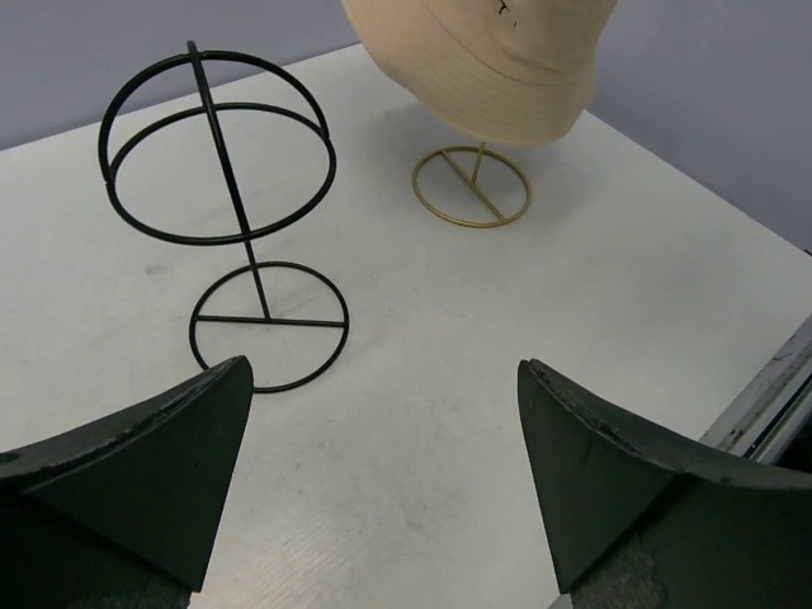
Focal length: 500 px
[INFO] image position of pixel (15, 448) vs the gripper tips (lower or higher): Lower
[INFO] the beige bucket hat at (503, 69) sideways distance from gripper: Right by 7.9 cm
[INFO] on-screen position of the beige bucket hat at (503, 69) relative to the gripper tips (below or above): Above
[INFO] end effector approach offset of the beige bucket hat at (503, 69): 31.4 cm
